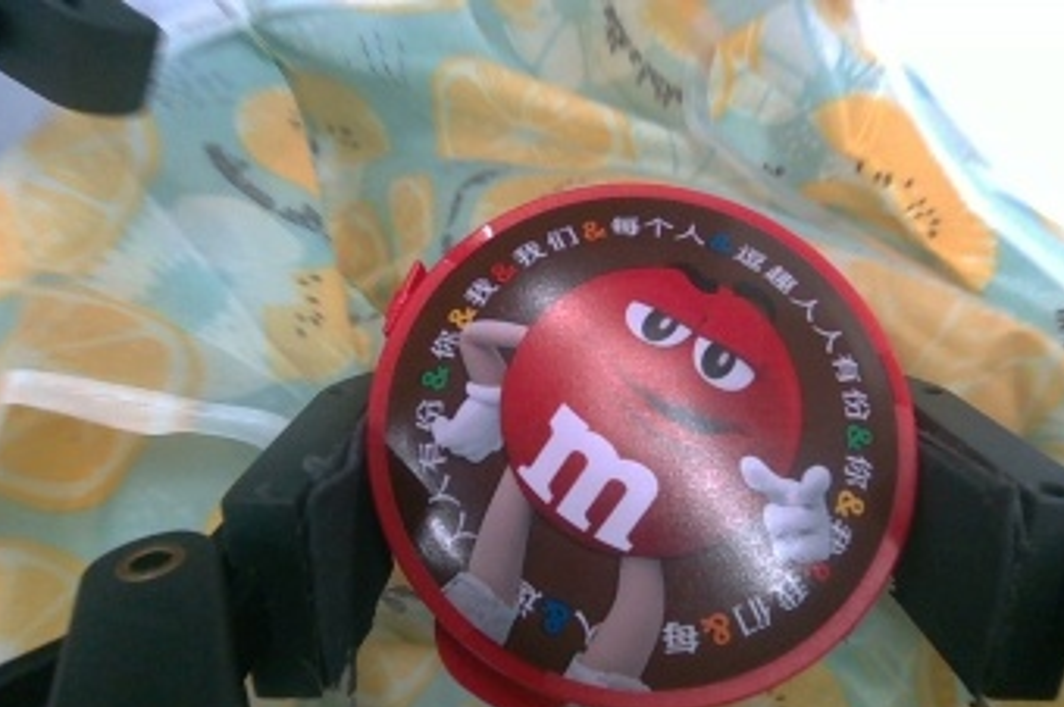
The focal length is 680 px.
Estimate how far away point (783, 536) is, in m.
0.075
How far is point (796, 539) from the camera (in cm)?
7.5
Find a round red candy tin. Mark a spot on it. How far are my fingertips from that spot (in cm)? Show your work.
Where the fingertips would meet: at (621, 414), depth ≈ 11.2 cm
Round red candy tin: at (639, 423), depth ≈ 7.8 cm
Ahead = object depth - fingertip depth = 7.8 - 11.2 = -3.4 cm
Right of the fingertips ≈ -0.1 cm
Down from the fingertips ≈ -0.1 cm
Straight-line distance = sqrt(ahead^2 + right^2 + down^2) = sqrt((-3.4)^2 + (-0.1)^2 + (-0.1)^2) = 3.4 cm
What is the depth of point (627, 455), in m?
0.077
